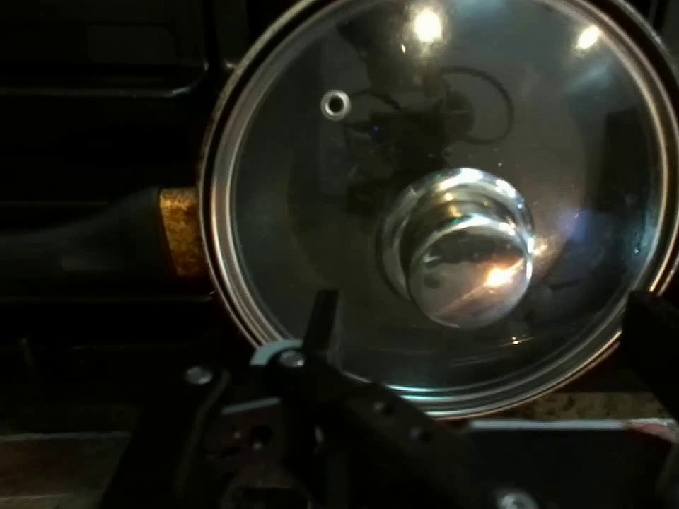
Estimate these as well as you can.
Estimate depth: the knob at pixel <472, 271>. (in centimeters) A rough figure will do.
about 18cm
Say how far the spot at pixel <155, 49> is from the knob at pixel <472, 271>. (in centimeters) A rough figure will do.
about 18cm
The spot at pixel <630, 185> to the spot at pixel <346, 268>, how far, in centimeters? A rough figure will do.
about 13cm
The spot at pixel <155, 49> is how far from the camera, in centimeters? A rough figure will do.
about 25cm
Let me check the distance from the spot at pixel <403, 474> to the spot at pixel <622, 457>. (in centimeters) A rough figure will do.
about 4cm
